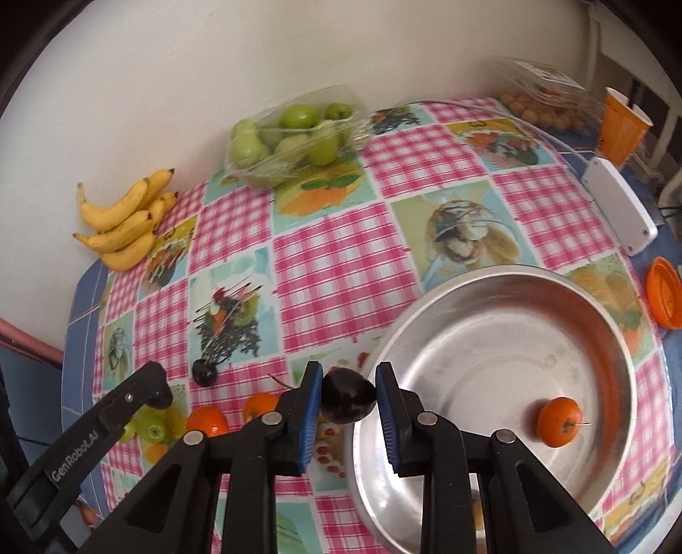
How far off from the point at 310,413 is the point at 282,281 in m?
0.18

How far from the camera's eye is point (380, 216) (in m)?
0.24

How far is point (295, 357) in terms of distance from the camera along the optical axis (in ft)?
0.71

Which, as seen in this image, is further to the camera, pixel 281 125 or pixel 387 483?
pixel 281 125

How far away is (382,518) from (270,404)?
4.63 inches

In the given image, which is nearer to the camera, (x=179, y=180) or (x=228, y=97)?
(x=228, y=97)

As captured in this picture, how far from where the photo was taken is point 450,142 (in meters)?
0.27

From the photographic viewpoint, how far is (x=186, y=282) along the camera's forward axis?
0.28 meters

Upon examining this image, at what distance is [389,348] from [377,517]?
119 mm

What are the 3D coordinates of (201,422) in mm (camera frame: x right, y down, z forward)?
(-123, 104, 181)

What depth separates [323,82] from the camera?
28.2 centimetres

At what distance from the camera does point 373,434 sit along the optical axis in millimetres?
161

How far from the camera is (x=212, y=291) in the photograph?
0.27 meters

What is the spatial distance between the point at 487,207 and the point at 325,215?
166mm

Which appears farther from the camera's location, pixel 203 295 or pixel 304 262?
pixel 203 295

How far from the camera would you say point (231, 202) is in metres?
0.32

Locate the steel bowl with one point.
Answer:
(614, 341)

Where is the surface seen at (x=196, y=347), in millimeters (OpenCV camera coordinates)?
(-161, 50, 247)
